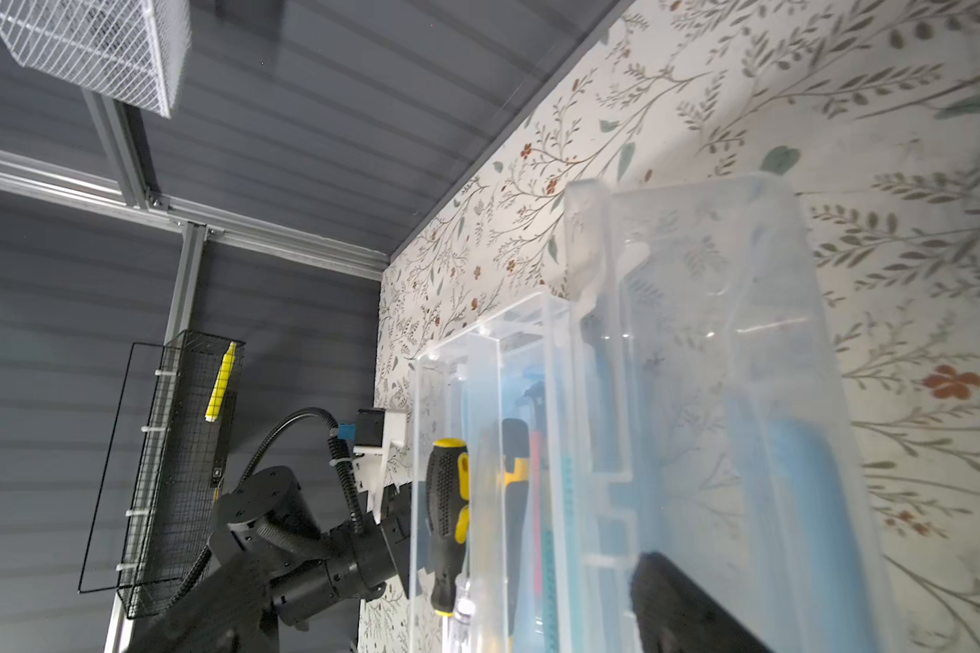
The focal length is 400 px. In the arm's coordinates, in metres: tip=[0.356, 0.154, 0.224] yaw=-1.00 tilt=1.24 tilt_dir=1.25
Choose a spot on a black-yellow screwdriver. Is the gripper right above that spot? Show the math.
Black-yellow screwdriver: at (447, 495)
Where the gripper would land: (836, 539)
Offset right in the image ≈ -0.152 m
Offset up in the image ≈ 0.023 m
Image right, in the arm's axes = (cos(yaw), sin(yaw)) = (cos(-1.00), sin(-1.00)) = (0.540, -0.841)
Image up, in the arm's axes = (-sin(yaw), cos(yaw)) = (0.841, 0.540)
Move = offset right × image right + offset up × image up = -0.152 × (0.540, -0.841) + 0.023 × (0.841, 0.540) = (-0.063, 0.140) m
Goal = tip + move = (0.356, 0.154) + (-0.063, 0.140) = (0.293, 0.294) m
Distance to move = √((-0.063)² + 0.140²) = 0.154 m
Lined up (within 0.02 m)? 0.154 ≥ 0.02, so no
